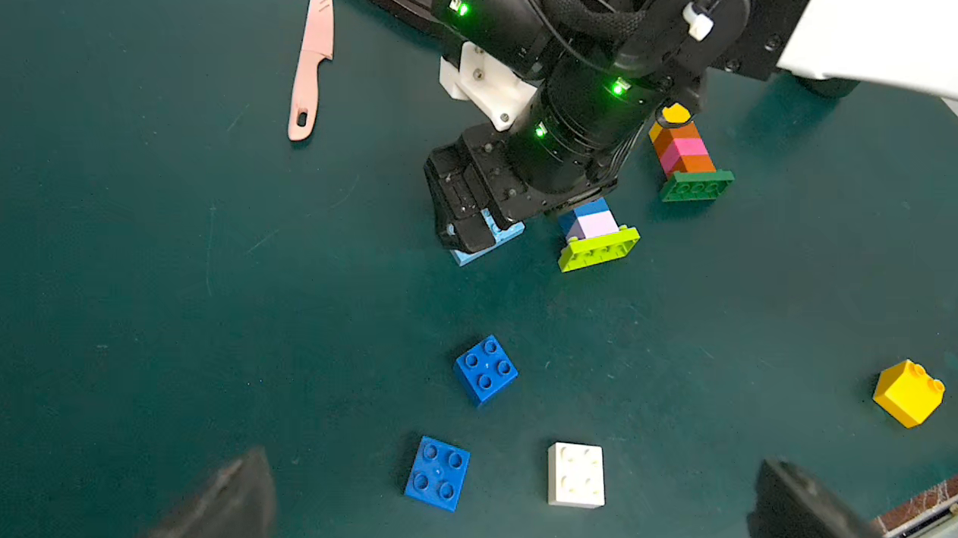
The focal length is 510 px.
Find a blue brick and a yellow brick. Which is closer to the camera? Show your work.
Blue brick: pixel (438, 471), depth ~ 31.0 cm
Yellow brick: pixel (909, 392), depth ~ 40.1 cm
Comparison: 31.0 < 40.1
Closer: blue brick
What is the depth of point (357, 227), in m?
0.398
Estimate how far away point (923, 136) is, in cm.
63.1
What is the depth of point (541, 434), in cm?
34.8
